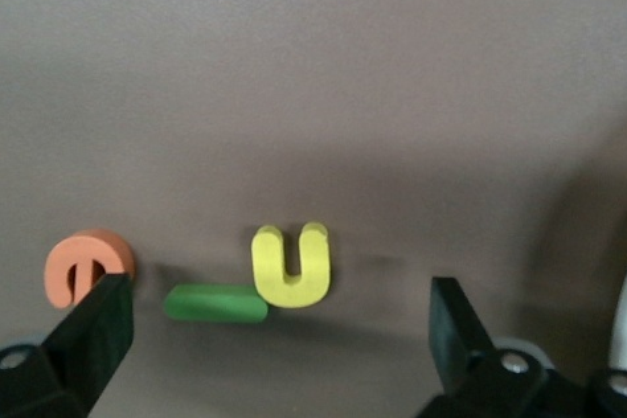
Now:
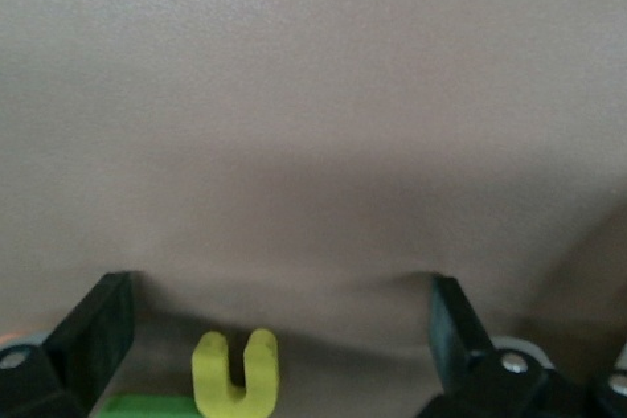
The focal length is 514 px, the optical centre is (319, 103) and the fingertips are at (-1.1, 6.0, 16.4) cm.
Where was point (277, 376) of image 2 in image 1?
[329, 263]
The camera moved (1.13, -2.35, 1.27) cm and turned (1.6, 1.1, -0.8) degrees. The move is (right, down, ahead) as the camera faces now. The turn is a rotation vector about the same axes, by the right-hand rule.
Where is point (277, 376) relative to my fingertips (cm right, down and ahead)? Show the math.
Same point in image 1: (329, 263)
Lens distortion: small
Corrected for the turn = (329, 263) rotated by (-1.6, -1.1, 0.8) degrees = (317, 279)
Parallax in y = 279 - 376 = -97 px
Pixels from centre = 279 - 103 = 176 px
Depth = (focal length * move down - pixels from centre * move ahead) / parallax = (514 * (-2.35) - 176 * 1.27) / (-97) = (-1207.9 - 223.52) / (-97) = -1431.42 / (-97) = 14.8 cm
Right of the camera = (x - centre x) * depth / focal length = (277 - 319) * 14.8 / 514 = -1.2 cm
Down from the camera = (y - centre y) * depth / focal length = (376 - 103) * 14.8 / 514 = 7.9 cm
Offset = (right, down, depth) - fingertips = (-1.2, 7.9, 14.8) - (-1.1, 6.0, 16.4) = (-0.1, 1.9, -1.6) cm
Would closing now pinch that exact spot? maybe
